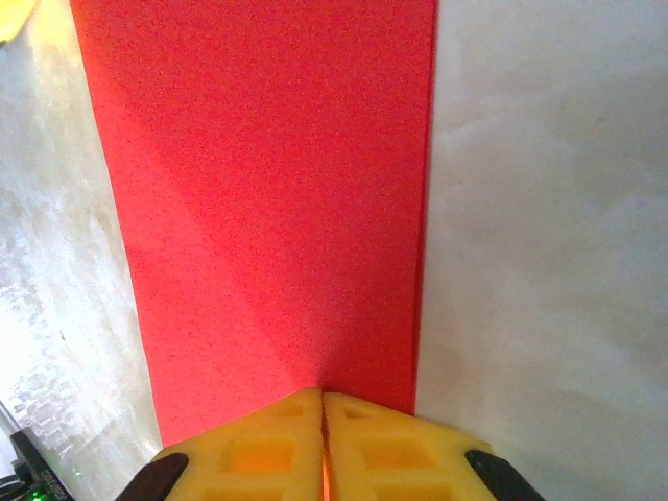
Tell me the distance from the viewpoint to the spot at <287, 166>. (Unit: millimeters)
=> Approximately 72 millimeters
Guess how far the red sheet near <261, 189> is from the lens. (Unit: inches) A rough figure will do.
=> Approximately 3 inches
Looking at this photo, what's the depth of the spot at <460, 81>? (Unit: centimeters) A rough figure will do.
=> Approximately 5 centimeters
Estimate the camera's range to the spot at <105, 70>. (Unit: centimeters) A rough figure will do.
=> Approximately 10 centimeters
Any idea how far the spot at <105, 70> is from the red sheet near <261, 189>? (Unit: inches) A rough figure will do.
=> Approximately 2 inches
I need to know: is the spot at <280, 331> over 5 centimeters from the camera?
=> Yes
